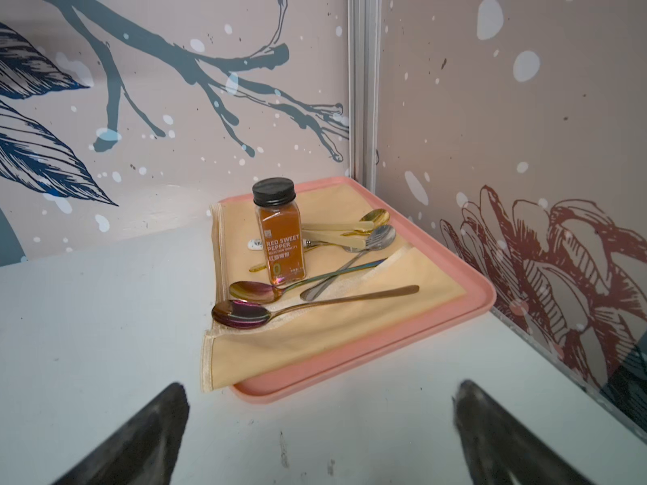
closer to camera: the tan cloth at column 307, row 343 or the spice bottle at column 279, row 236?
Closer: the tan cloth
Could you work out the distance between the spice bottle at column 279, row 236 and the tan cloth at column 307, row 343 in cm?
It comes to 10.3 cm.
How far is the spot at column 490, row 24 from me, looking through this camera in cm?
That's 26.5 cm.
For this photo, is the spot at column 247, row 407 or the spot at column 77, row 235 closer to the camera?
Should be the spot at column 247, row 407.
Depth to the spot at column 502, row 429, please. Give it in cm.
7.7 cm.
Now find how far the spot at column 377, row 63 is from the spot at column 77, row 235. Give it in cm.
It comes to 55.5 cm.
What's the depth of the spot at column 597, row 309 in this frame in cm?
It's 24.1 cm away.
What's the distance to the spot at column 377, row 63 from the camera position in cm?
Looks like 44.4 cm.
